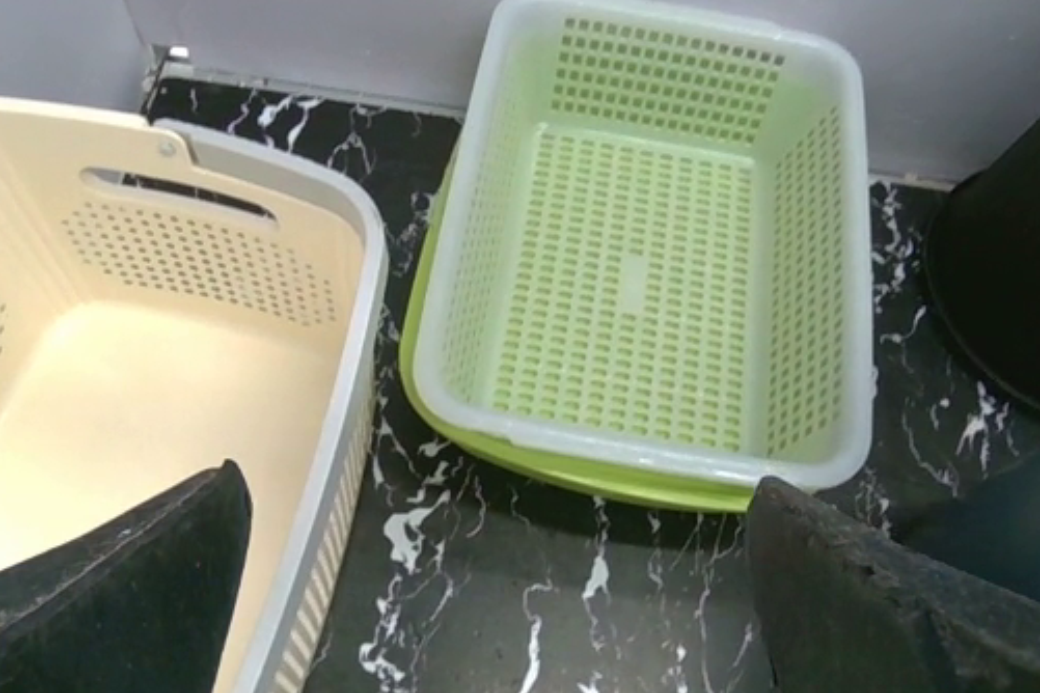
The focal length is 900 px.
Prompt: How far into the scene is the cream perforated basket near (96,328), counting from the camera?
a: 108.7 centimeters
b: 61.3 centimeters
Response: b

Prompt: How wide is the green perforated basket near (640,318) from the gripper's point of view?
a: 27.2 centimeters
b: 128.1 centimeters
c: 59.1 centimeters
Response: a

Prompt: Give me the direct distance from the cream perforated basket near (96,328) to the green perforated basket near (640,318).
a: 57.4 centimeters
b: 87.1 centimeters
c: 24.9 centimeters
d: 37.8 centimeters
Response: d

